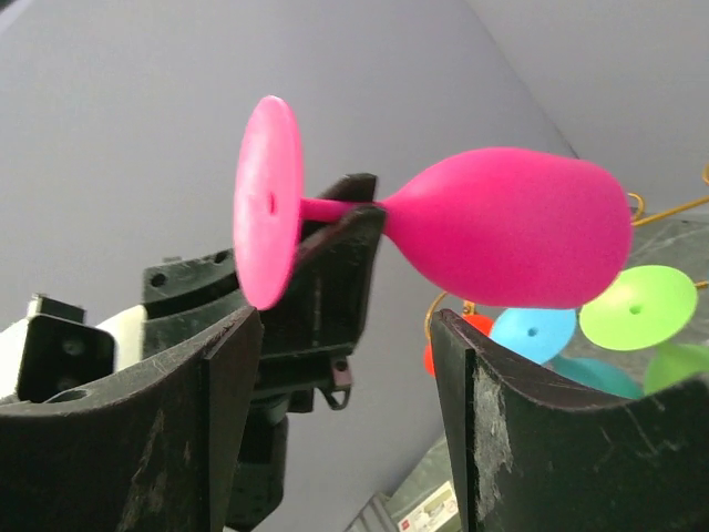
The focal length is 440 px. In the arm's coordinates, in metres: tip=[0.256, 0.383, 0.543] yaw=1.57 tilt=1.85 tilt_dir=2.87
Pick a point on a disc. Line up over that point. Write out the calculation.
Disc: at (648, 304)
Spot straight below the gripper: (353, 312)
Offset right in the picture: about 0.095 m
Offset up in the picture: about 0.123 m
Picture right, in the arm's axes = (cos(yaw), sin(yaw)) = (cos(1.57), sin(1.57)) = (0.001, 1.000)
Picture up, in the arm's axes = (-sin(yaw), cos(yaw)) = (-1.000, 0.001)
Move = offset right * picture right + offset up * picture up = 0.095 * (0.001, 1.000) + 0.123 * (-1.000, 0.001) = (-0.123, 0.095) m
Goal = tip + move = (0.256, 0.383) + (-0.123, 0.095) = (0.133, 0.478) m
Distance to move = sqrt((-0.123)^2 + 0.095^2) = 0.155 m
Lined up before moving (within 0.02 m)? 0.155 >= 0.02, so no
